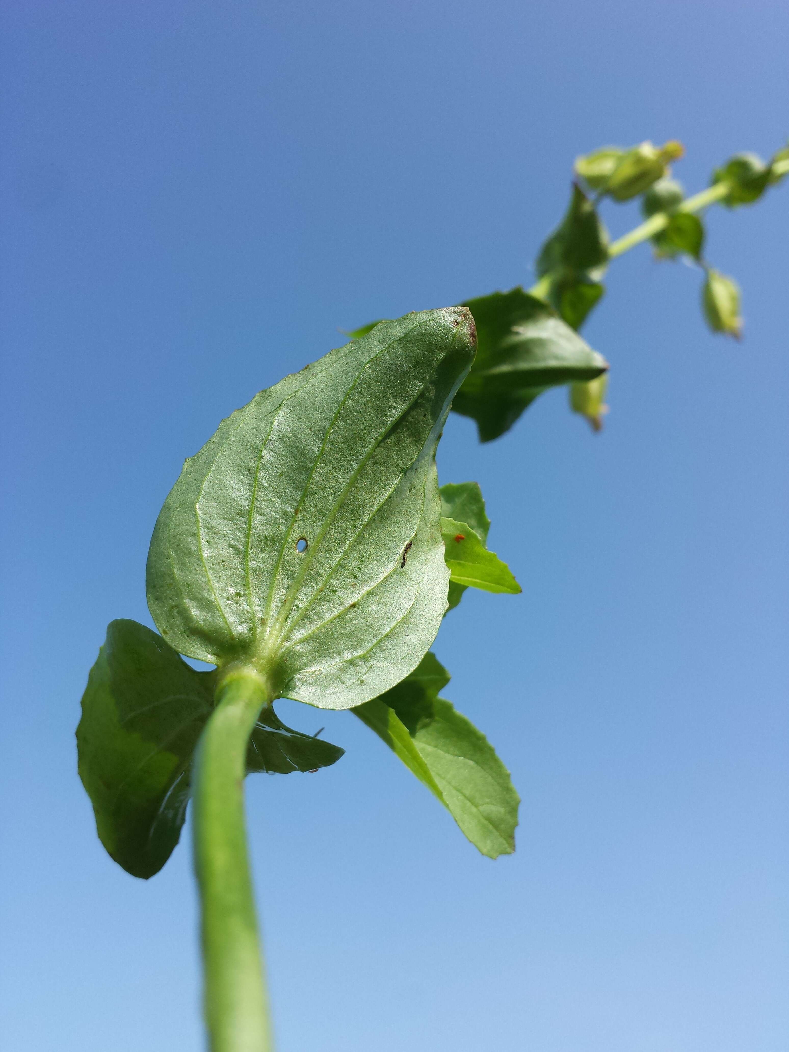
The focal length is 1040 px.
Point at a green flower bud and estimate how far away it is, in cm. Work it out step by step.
Location: (641, 169)
Edge pixels: (606, 193), (678, 142)
Apparent size = sqrt((678 - 606)**2 + (193 - 142)**2) = 88 px
Actual size ~ 1.4 cm
Depth = focal length * actual size / apparent size = 1040 * 1.4 / 88 = 16.5 cm
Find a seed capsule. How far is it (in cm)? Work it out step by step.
Location: (722, 304)
Edge pixels: (711, 267), (736, 339)
Apparent size = sqrt((736 - 711)**2 + (339 - 267)**2) = 76 px
Actual size ~ 1.3 cm
Depth = focal length * actual size / apparent size = 1040 * 1.3 / 76 = 17.8 cm
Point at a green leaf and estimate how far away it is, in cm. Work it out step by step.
Location: (318, 519)
Edge pixels: (245, 664), (434, 310)
Apparent size = sqrt((434 - 245)**2 + (664 - 310)**2) = 401 px
Actual size ~ 3.7 cm
Depth = focal length * actual size / apparent size = 1040 * 3.7 / 401 = 9.6 cm
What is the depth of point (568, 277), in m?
0.159
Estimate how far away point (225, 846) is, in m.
0.074
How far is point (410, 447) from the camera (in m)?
0.097
